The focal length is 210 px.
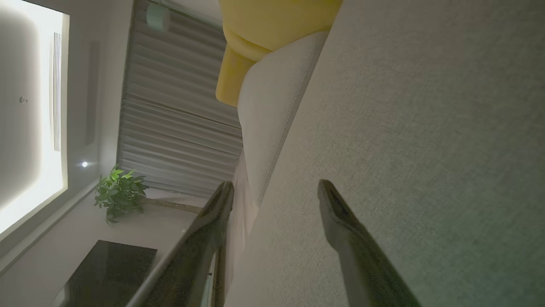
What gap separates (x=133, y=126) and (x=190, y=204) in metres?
1.62

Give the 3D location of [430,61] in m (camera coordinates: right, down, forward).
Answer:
(0.109, -0.076, 0.142)

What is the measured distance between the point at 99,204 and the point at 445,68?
402.5 centimetres

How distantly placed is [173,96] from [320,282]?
3791 millimetres

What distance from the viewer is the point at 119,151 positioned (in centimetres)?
359.8

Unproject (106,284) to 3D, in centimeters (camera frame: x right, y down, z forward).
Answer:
(-171.8, 117.7, 210.3)

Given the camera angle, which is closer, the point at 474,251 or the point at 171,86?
the point at 474,251

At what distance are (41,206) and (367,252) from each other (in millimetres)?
3773

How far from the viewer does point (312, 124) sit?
0.29 metres

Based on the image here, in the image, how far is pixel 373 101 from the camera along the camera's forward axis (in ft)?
0.60

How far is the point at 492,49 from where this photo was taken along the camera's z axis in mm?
107

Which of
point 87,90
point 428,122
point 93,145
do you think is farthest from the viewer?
point 93,145

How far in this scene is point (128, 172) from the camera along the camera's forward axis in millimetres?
3293

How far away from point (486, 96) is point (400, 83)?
0.211 feet

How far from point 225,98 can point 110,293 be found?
2.49 m

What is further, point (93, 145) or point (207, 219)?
point (93, 145)

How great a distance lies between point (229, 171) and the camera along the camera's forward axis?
4.04m

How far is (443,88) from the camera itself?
12.9cm

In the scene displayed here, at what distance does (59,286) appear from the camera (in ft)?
6.49

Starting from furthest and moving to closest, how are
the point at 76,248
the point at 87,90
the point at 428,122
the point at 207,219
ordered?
1. the point at 87,90
2. the point at 76,248
3. the point at 428,122
4. the point at 207,219

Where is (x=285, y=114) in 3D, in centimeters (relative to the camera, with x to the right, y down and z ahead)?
(3.6, -15.3, 57.3)

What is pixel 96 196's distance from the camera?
2.95 m

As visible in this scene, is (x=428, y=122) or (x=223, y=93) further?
(x=223, y=93)
